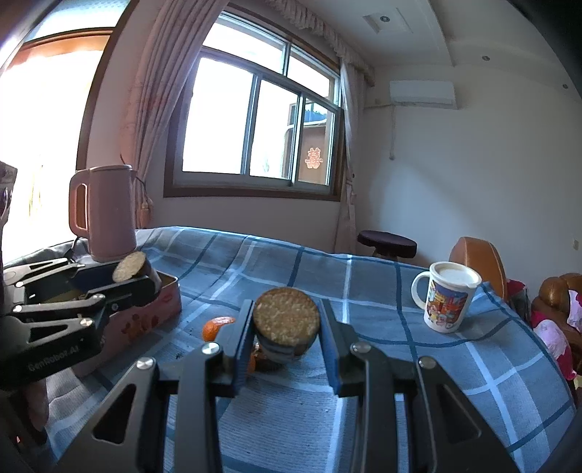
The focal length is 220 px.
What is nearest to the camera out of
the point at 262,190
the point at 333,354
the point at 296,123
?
the point at 333,354

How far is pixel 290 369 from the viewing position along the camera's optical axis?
21.3 centimetres

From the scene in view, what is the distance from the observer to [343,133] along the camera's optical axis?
218.4 cm

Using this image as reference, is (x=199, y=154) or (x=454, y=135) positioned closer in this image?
(x=199, y=154)

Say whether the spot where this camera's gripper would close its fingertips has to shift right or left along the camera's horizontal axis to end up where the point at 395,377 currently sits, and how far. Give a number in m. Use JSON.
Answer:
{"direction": "right", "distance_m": 0.039}

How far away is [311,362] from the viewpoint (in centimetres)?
22.5

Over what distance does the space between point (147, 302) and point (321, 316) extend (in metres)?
0.118

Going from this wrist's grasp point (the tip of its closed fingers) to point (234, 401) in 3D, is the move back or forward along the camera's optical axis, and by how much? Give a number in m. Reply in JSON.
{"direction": "forward", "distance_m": 0.033}

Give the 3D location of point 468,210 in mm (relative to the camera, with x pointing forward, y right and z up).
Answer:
(1652, 1866, 393)

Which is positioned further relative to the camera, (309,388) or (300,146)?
(300,146)

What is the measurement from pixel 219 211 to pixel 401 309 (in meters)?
1.296

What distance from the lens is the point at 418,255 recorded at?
2.136 meters

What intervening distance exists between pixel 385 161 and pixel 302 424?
105.26 inches

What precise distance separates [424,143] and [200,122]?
218.9 cm

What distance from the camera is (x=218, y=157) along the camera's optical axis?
4.628 ft

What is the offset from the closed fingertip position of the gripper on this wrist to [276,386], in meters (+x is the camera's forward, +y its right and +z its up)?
(0.058, -0.008, -0.098)

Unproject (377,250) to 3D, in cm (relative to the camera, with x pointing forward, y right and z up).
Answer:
(198.4, 88.6, -1.8)

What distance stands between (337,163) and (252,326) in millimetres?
2468

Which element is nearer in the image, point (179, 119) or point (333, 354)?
point (333, 354)

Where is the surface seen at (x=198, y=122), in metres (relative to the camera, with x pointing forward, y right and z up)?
(1.206, -0.563, 0.824)

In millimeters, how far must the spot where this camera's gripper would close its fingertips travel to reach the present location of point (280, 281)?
281

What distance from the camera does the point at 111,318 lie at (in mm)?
174

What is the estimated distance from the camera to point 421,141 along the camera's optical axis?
1.879 m

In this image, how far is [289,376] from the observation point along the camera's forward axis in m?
0.202

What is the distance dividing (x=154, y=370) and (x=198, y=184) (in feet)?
4.606

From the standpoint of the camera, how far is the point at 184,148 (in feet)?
3.910

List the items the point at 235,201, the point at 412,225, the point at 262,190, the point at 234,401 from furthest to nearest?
the point at 412,225 → the point at 262,190 → the point at 235,201 → the point at 234,401
